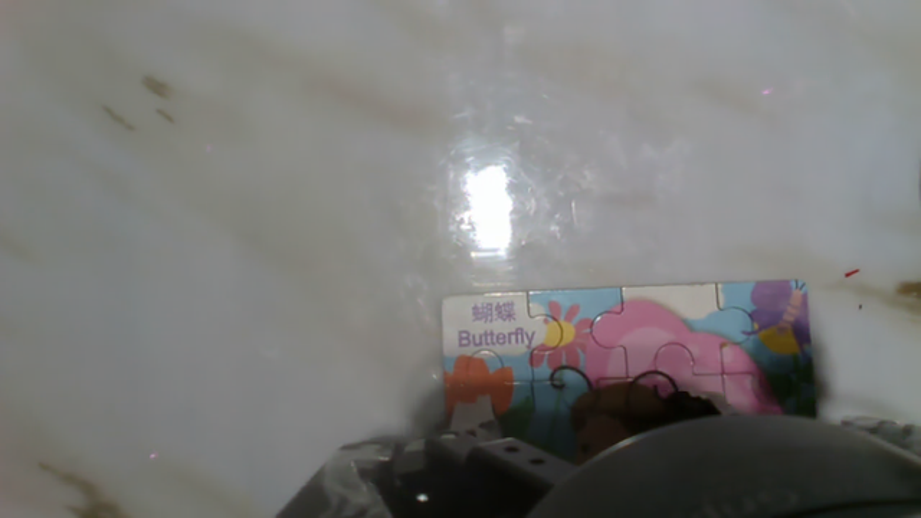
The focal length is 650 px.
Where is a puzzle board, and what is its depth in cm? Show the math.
Position in the image: (714, 333)
Edges: (444, 379), (813, 363)
Apparent size = sqrt((813 - 444)^2 + (379 - 363)^2) = 369 px
Physical size: about 12.1 cm
Depth = focal length * physical size / apparent size = 650 * 12.1 / 369 = 21.3 cm
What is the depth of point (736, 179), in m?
0.220
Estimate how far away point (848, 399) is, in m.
0.215
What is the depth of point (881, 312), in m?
0.217
